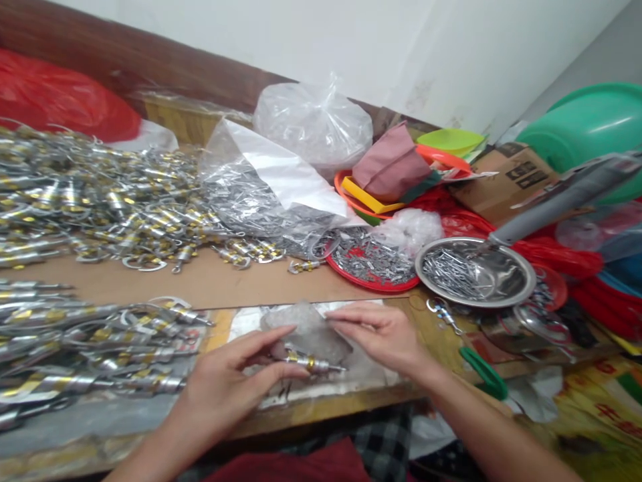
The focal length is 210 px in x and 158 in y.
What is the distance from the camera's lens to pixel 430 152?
1.446 ft

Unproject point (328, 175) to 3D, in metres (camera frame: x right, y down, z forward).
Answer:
(0.023, -0.228, 0.558)

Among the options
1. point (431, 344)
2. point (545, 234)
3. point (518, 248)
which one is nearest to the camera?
point (431, 344)

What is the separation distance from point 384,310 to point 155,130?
2.591 ft

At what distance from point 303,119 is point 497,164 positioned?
432mm

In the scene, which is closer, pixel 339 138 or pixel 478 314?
pixel 478 314

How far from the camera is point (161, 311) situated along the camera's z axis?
0.269 meters

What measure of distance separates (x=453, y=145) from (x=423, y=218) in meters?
0.376

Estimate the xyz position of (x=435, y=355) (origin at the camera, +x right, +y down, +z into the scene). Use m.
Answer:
(0.185, 0.246, 0.321)

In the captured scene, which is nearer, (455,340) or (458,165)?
(455,340)

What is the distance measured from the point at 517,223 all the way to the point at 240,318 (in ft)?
1.361

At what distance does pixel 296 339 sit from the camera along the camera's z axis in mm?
253

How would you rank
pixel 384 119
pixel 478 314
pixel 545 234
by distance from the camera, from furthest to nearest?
pixel 384 119, pixel 545 234, pixel 478 314

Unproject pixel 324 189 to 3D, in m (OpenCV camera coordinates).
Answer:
(0.012, -0.160, 0.504)

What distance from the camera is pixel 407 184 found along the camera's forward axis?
0.424 m

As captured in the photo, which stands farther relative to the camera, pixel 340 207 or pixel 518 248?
pixel 518 248

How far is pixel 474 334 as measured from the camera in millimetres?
352

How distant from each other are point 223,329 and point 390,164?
46.7 centimetres

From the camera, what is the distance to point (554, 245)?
1.546 feet

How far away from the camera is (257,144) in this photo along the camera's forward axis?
16.54 inches

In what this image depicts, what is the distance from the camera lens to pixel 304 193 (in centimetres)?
46.7

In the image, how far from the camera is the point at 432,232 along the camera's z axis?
0.475m

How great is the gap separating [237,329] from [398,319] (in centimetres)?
22.0
